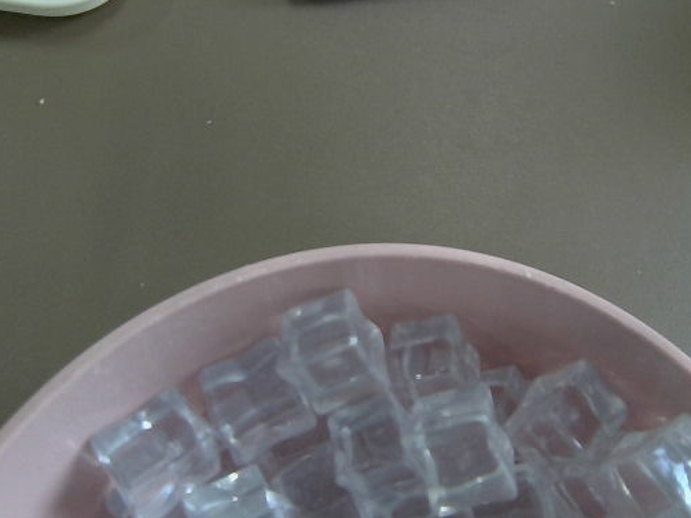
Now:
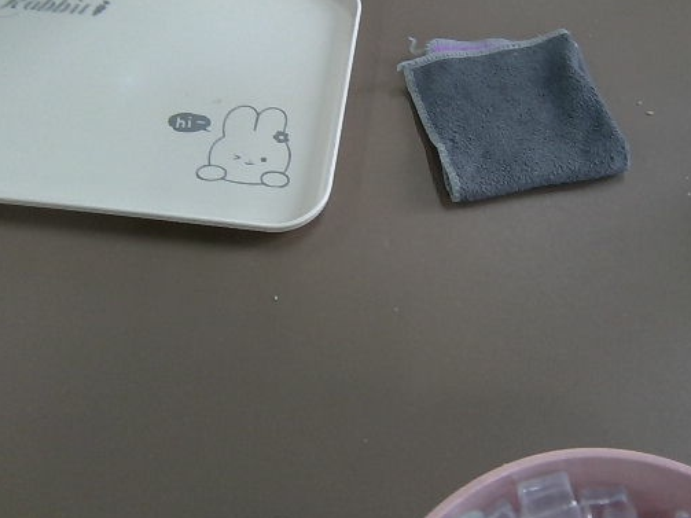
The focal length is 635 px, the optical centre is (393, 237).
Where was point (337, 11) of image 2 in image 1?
out of view
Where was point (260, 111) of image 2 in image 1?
out of view
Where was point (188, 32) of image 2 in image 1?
out of view
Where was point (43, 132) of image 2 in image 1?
out of view
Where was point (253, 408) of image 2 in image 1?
out of view
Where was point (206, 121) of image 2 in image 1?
out of view
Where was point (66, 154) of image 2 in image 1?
out of view
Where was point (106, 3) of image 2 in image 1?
out of view
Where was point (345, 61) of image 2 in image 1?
out of view
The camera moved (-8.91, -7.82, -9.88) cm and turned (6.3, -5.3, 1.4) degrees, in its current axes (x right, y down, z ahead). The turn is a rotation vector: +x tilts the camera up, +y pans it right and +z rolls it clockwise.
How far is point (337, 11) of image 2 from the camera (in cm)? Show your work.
In image 1: out of view, so can't triangulate
Estimated depth ~ 51.6 cm
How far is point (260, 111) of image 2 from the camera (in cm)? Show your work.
In image 1: out of view, so can't triangulate
Estimated depth ~ 46.9 cm
